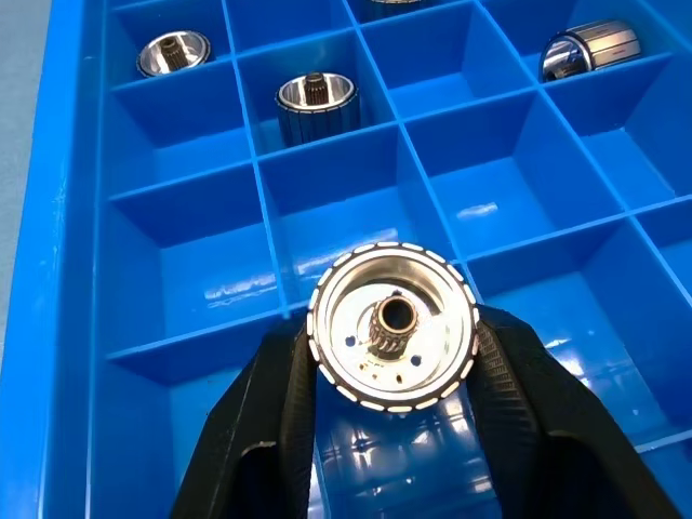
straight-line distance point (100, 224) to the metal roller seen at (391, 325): 9cm.
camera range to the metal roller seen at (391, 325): 9cm.
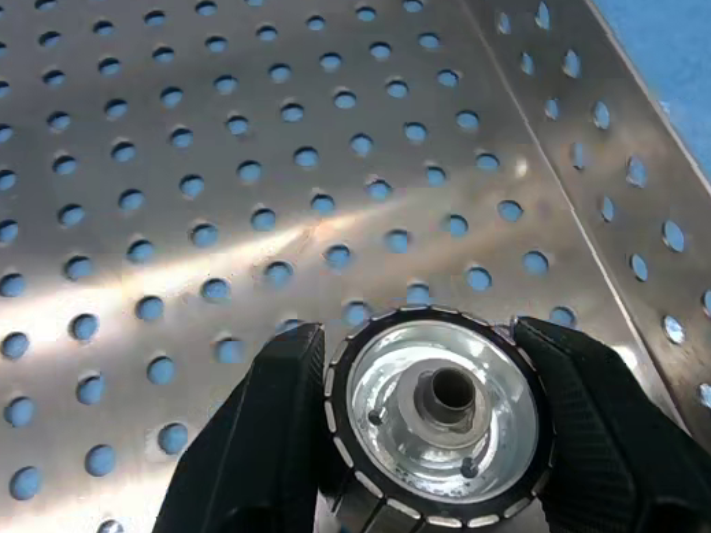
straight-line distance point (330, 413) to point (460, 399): 2cm.
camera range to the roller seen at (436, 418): 8cm.
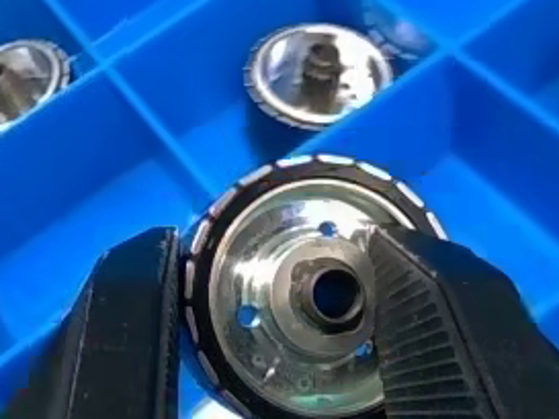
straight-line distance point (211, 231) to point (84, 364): 4cm.
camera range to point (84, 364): 7cm.
